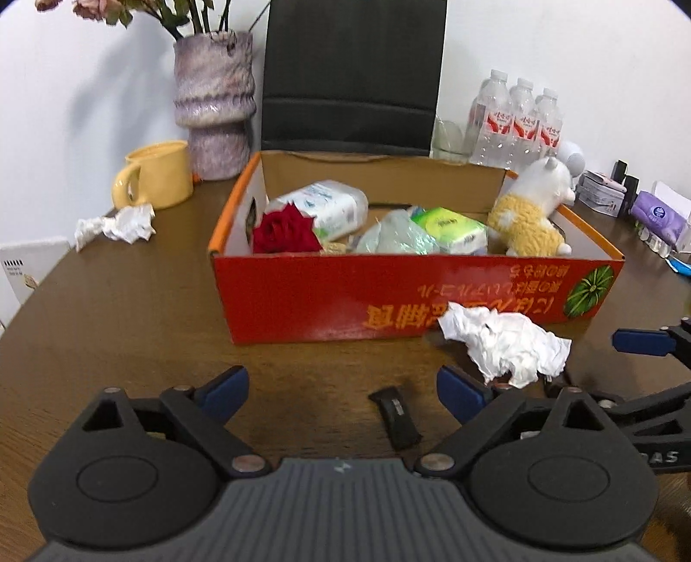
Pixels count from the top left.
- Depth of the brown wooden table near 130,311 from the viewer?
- Roughly 22.6 cm.
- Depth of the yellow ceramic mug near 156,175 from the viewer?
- Roughly 35.7 cm.
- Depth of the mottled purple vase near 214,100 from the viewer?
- Roughly 38.5 cm.
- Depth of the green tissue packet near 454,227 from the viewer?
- Roughly 26.8 cm.
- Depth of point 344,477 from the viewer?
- Roughly 5.5 cm.
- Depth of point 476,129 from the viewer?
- Roughly 50.9 cm.
